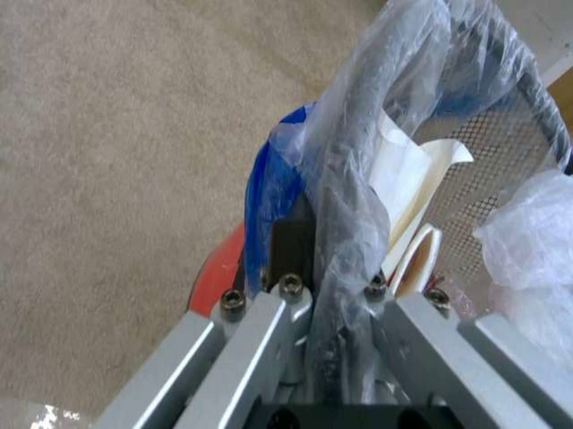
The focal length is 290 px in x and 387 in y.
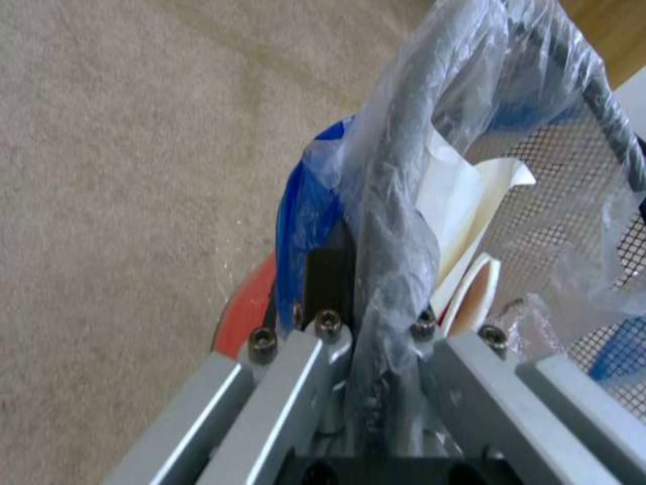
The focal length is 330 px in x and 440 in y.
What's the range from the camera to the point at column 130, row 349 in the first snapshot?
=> 380 mm
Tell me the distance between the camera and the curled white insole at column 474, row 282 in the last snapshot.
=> 193 mm
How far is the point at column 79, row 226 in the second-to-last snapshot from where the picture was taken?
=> 406 mm
